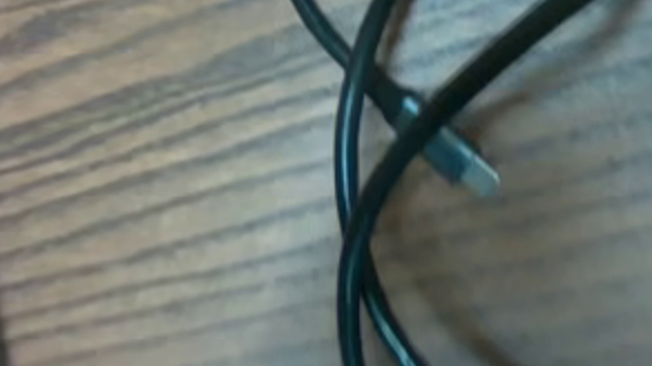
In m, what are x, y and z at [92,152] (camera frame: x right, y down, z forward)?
(-0.059, -0.008, 0.194)

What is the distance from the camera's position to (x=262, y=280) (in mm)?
185

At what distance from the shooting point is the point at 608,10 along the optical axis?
6.31 inches

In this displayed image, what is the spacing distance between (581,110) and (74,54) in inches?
5.05

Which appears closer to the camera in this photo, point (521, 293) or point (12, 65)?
point (521, 293)

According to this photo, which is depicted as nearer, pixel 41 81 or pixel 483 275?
pixel 483 275

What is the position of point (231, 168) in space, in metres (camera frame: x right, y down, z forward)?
(-0.023, -0.004, 0.185)

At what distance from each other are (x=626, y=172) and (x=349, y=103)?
0.067m

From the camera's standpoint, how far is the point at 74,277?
197 mm

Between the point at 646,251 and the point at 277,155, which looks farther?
the point at 277,155

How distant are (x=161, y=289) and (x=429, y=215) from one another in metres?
0.072

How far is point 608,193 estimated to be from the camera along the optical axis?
0.162 metres

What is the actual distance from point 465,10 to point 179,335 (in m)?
0.109

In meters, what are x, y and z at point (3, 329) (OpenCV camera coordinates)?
(-0.085, 0.039, 0.204)

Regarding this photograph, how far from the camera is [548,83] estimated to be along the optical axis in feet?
0.540

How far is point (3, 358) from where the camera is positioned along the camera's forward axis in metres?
0.204

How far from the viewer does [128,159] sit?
19.2 centimetres

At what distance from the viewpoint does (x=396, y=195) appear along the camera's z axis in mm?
175

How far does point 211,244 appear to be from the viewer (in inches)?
7.39

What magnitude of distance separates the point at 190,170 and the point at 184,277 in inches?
1.08

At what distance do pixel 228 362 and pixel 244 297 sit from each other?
1.7 cm
